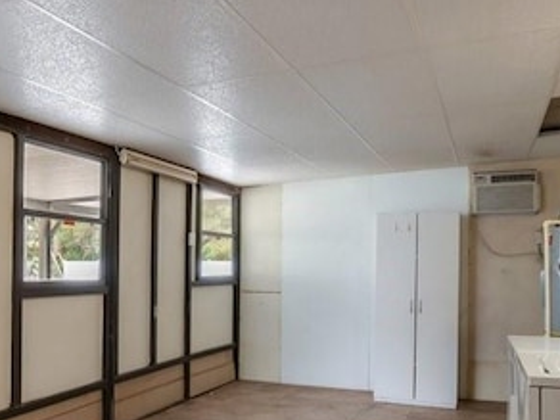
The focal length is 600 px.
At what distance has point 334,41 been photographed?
9.22 ft

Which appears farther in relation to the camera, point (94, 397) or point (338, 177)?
point (338, 177)

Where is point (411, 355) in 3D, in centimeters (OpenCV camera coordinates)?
(129, 148, 611)

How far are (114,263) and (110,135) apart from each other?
106 centimetres

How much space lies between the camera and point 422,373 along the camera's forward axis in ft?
19.9

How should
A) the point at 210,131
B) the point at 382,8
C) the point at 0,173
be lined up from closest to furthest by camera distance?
the point at 382,8
the point at 0,173
the point at 210,131

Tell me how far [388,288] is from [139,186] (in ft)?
8.97

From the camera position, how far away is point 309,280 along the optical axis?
6944 millimetres

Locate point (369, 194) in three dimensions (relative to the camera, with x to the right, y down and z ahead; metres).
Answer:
(0.93, -0.14, 6.77)

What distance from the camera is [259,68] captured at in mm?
3103

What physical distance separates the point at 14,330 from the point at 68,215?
40.0 inches

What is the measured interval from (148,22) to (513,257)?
4.93m

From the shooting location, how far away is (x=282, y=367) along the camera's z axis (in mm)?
6957

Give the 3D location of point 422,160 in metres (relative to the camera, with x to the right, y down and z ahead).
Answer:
(1.30, -0.44, 5.93)

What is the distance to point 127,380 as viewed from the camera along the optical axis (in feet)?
16.1

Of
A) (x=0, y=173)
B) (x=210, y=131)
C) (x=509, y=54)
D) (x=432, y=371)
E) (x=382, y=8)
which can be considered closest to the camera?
(x=382, y=8)

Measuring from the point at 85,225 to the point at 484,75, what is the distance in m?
2.94

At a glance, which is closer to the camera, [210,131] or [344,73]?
[344,73]

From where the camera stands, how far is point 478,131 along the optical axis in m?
4.79

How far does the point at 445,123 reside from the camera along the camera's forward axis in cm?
450

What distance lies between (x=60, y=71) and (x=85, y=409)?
267cm

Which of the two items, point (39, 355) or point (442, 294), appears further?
point (442, 294)

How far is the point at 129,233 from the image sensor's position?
508 centimetres
